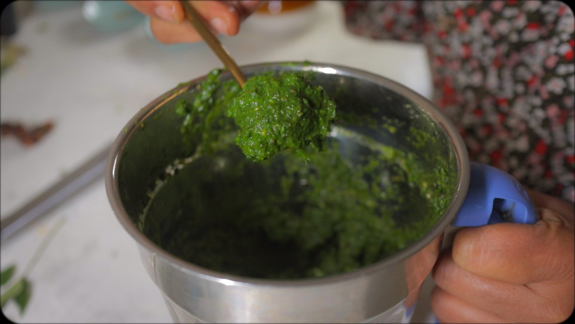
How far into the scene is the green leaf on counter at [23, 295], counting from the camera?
roughly 0.329 m

